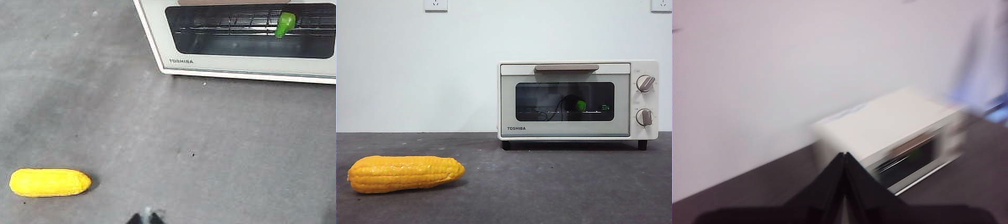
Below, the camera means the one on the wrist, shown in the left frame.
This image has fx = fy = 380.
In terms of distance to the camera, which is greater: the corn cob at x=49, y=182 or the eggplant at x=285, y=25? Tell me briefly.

the corn cob

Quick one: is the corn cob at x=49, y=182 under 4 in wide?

Yes

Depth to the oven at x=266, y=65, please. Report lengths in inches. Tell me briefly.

Estimated at 22 in.

